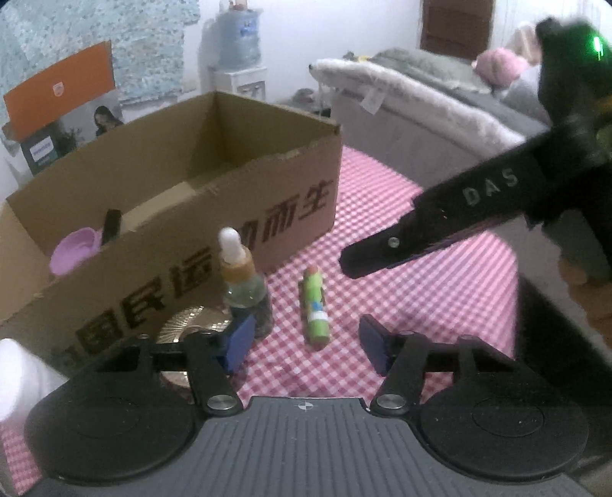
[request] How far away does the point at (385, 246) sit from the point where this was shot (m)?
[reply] 0.133m
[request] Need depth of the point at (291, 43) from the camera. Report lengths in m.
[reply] 1.591m
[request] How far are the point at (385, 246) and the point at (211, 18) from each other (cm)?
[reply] 187.0cm
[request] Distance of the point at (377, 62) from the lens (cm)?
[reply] 65.1cm
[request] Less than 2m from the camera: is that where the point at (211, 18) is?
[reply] yes
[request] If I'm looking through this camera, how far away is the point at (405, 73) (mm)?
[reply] 594mm
